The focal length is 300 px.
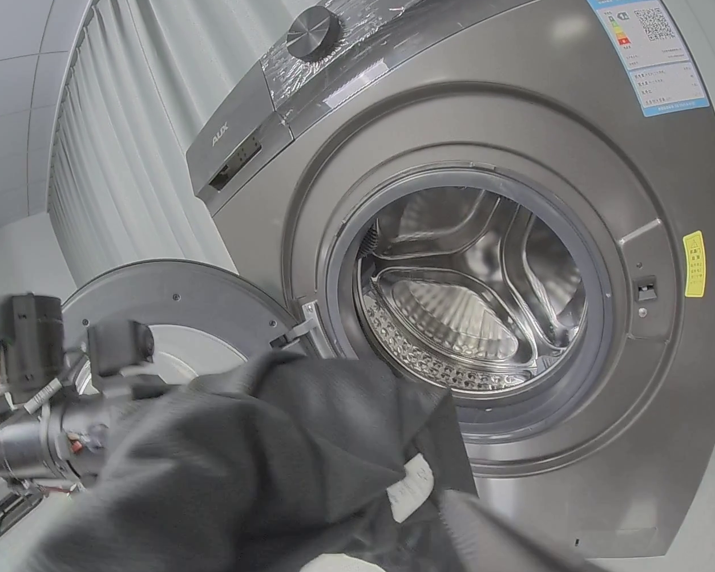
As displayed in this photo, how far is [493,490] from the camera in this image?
1.126 feet

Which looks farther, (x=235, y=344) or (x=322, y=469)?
(x=235, y=344)

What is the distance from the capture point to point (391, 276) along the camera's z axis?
67.9 cm

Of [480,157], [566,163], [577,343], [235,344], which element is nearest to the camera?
[566,163]

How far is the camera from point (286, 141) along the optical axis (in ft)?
1.072

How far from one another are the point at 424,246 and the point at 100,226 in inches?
101.94

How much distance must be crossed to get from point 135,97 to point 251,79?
1.527 metres

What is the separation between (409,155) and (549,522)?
518mm

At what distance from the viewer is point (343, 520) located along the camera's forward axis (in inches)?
3.81

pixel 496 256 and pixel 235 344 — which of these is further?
pixel 496 256

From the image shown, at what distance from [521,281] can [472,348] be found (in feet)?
0.577

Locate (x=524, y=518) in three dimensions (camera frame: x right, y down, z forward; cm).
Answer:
(26.2, 33.3, 32.7)

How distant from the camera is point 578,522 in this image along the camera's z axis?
0.922ft

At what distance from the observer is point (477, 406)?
38.7cm

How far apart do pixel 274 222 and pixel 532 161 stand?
11.79 inches

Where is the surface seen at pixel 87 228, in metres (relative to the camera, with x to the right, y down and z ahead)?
(-2.491, -0.661, 2.150)

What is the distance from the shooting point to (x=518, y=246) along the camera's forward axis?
1.659 ft

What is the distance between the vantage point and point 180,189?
122.0cm

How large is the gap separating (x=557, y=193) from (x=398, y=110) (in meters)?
0.159

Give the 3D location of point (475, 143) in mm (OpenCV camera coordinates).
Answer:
(105, -130, 252)

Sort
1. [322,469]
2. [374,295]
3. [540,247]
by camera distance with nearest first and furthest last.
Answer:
[322,469] < [540,247] < [374,295]

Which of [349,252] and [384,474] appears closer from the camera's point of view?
[384,474]

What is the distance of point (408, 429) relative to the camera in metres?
0.130
